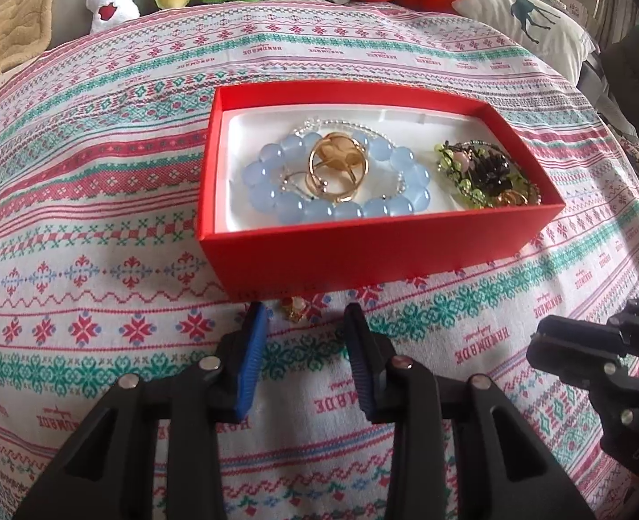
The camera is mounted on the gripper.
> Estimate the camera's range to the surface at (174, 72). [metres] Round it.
0.20
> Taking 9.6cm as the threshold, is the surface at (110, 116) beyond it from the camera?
Yes.
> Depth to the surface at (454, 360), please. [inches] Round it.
5
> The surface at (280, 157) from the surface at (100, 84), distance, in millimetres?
284
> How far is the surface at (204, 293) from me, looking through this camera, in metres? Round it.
0.12
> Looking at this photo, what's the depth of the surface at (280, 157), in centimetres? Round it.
11
